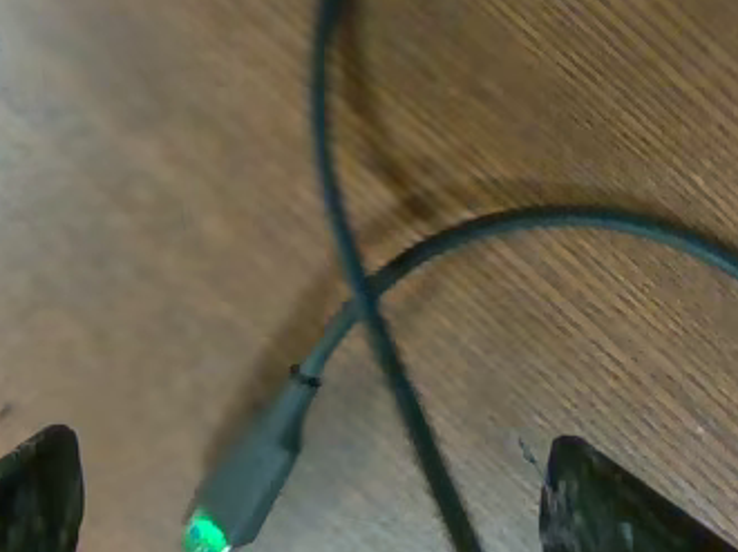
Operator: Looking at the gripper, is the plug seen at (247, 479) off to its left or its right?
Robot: left
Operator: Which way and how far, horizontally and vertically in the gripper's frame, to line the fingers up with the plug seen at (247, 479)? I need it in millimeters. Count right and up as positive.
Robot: (-15, -44)
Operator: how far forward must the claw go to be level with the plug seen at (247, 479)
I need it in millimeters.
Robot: 41
